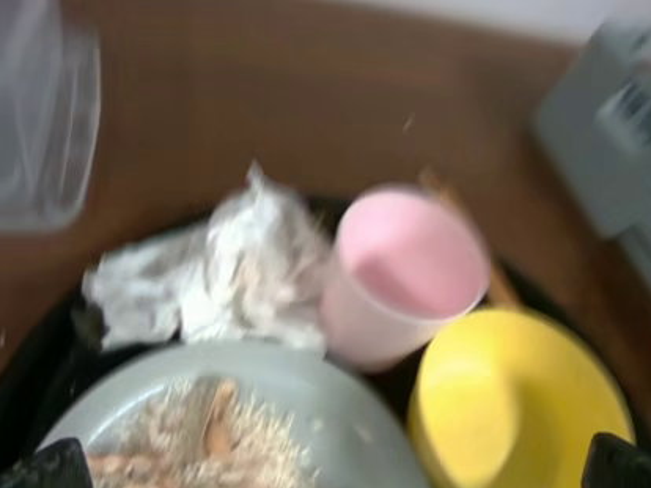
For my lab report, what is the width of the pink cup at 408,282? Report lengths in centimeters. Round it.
9

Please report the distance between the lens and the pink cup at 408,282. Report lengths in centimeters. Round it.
30

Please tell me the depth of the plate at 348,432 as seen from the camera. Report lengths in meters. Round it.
0.27

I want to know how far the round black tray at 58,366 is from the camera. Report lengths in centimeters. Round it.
25

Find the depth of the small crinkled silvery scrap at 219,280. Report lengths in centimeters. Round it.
26

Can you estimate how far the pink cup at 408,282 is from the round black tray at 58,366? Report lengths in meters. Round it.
0.19

